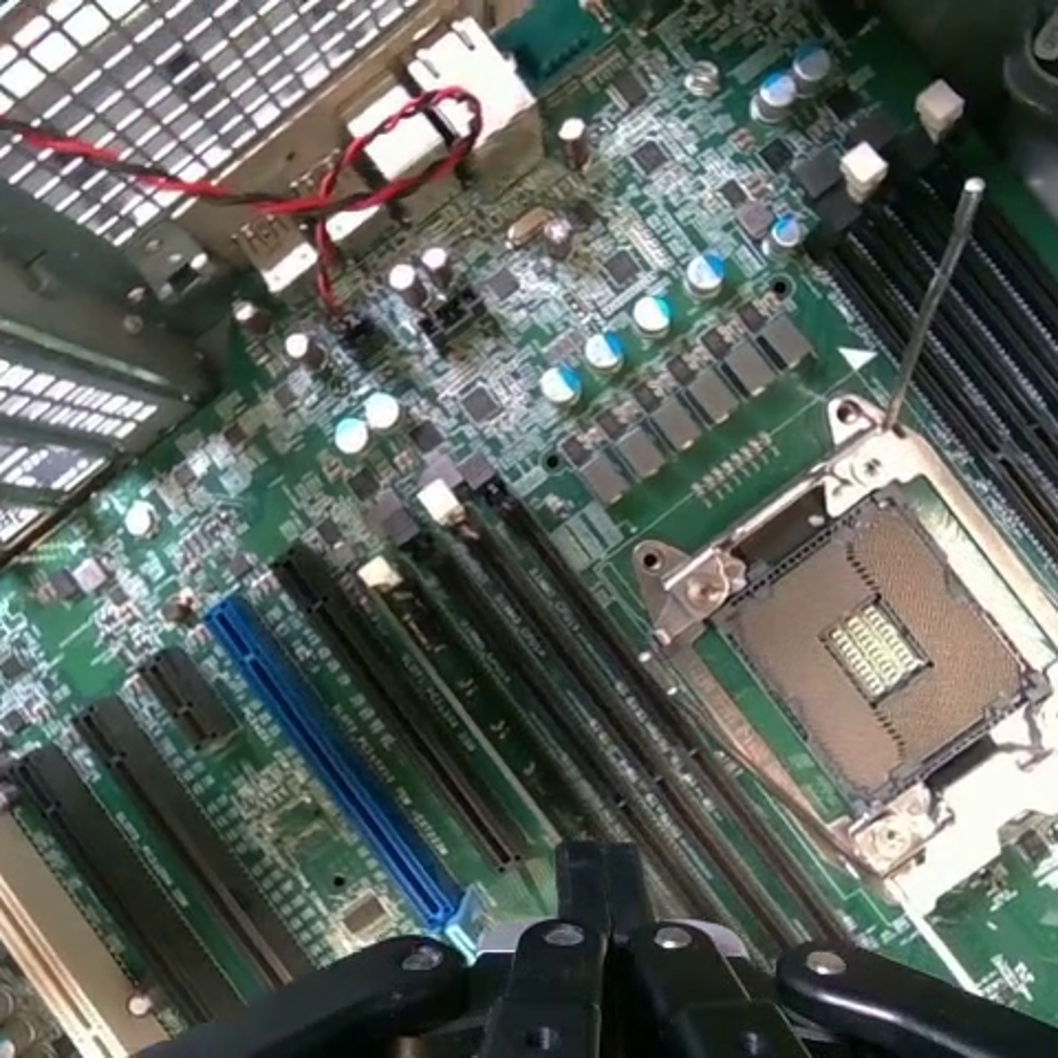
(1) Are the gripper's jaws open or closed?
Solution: Closed, or nearly so
(2) please estimate depth for the bare CPU socket at (873, 649)
Report lengths in cm.
Solution: 20.0 centimetres
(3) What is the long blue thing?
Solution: An expansion card slot
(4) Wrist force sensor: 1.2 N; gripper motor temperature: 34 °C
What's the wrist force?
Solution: 1.2 N
(5) Width of the bare CPU socket at (873, 649) greater than 12 centimetres?
Solution: no
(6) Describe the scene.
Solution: A green computer motherboard sits inside a metal case, with an uncovered processor socket on the right and rows of long slots beside it. A twisted red and black wire runs along the upper left near a metal grille. A black gripper reaches in from the bottom edge.
